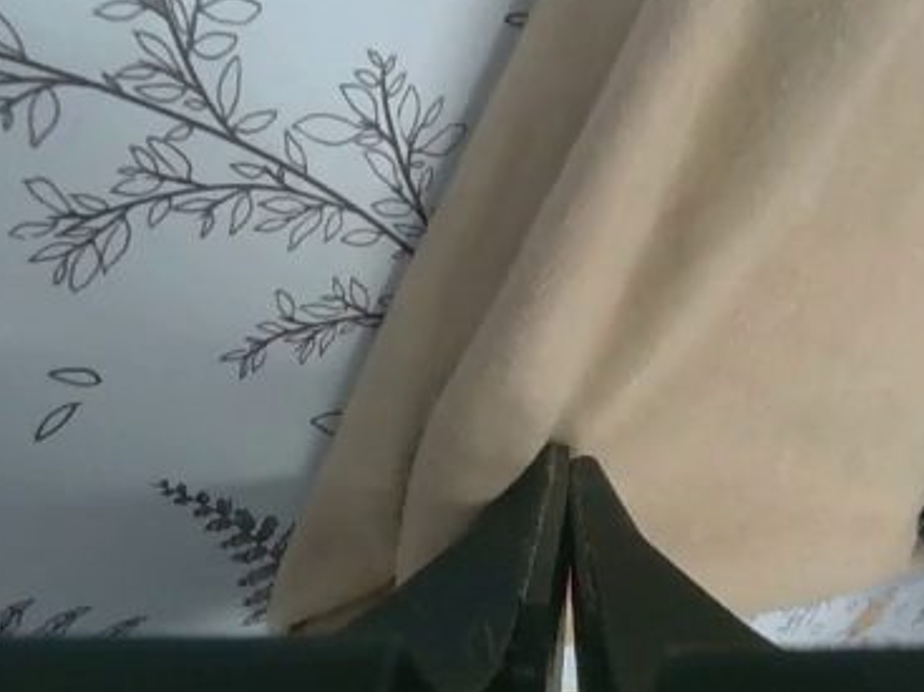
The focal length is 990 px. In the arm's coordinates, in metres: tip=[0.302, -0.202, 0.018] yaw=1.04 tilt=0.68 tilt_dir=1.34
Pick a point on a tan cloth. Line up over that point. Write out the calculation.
Tan cloth: pixel (922, 41)
Going straight down, the gripper lands at: (548, 461)
Gap right in the image ≈ 0.071 m
Gap up in the image ≈ 0.050 m
Image right, in the arm's axes = (cos(yaw), sin(yaw)) = (cos(1.04), sin(1.04)) = (0.506, 0.862)
Image up, in the arm's axes = (-sin(yaw), cos(yaw)) = (-0.862, 0.506)
Move = gap right × image right + gap up × image up = 0.071 × (0.506, 0.862) + 0.050 × (-0.862, 0.506) = (-0.007, 0.087) m
Target = tip + move = (0.302, -0.202) + (-0.007, 0.087) = (0.295, -0.115) m
Length of the move = √((-0.007)² + 0.087²) = 0.087 m
Already lined up (within 0.02 m)? 0.087 ≥ 0.02, so no
